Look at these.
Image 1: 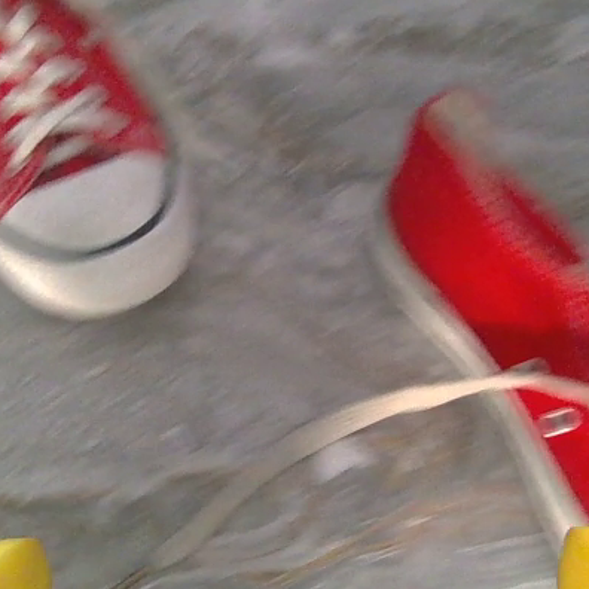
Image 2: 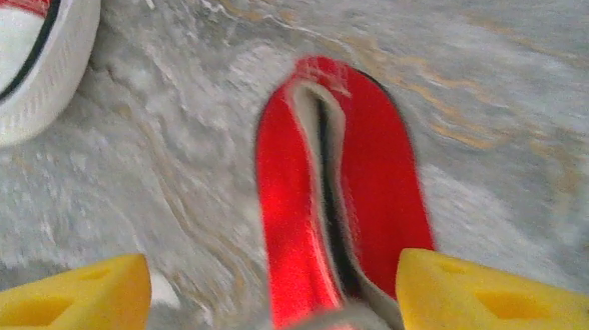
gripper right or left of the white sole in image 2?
right
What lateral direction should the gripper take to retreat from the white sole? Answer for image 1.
left
